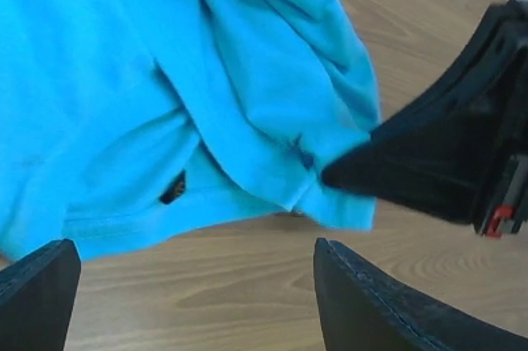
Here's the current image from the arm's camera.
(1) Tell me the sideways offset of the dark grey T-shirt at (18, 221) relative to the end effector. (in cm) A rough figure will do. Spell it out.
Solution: Not in the image.
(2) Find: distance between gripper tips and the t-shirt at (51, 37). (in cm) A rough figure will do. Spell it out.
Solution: Fifteen centimetres.
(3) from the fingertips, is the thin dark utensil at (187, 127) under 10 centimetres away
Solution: Thin dark utensil not visible.
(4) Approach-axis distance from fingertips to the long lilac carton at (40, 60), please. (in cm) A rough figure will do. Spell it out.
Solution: No long lilac carton in view.
